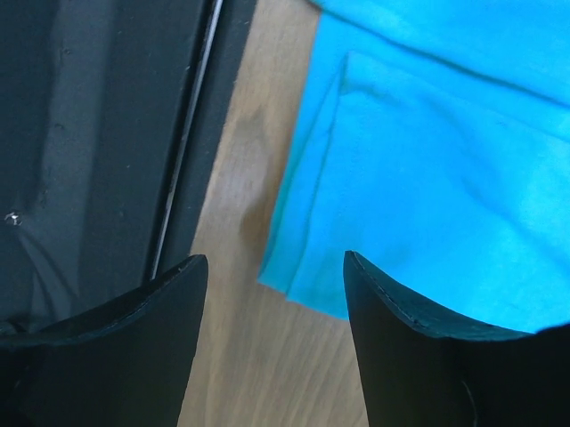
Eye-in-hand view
Checking: how far is the spot at (310,257) from my camera right now?
(A) 18 cm
(B) 10 cm
A
Looking at this photo, what's the depth of the spot at (111,227)?
(A) 19 cm
(B) 32 cm
A
Tell me the distance from the viewpoint to the spot at (162,383).
(A) 5 cm
(B) 2 cm
(C) 10 cm
(D) 3 cm
C
How far does the camera sit from the spot at (162,323)?
(A) 10 cm
(B) 20 cm
A
From this vantage point, how far off is the spot at (157,140)?
(A) 17 cm
(B) 32 cm
A
distance the spot at (157,140) and the spot at (254,82)
(A) 6 cm
(B) 9 cm
(C) 15 cm
(D) 23 cm
A
What's the distance to the spot at (404,189) from the camera position?
(A) 16 cm
(B) 8 cm
A
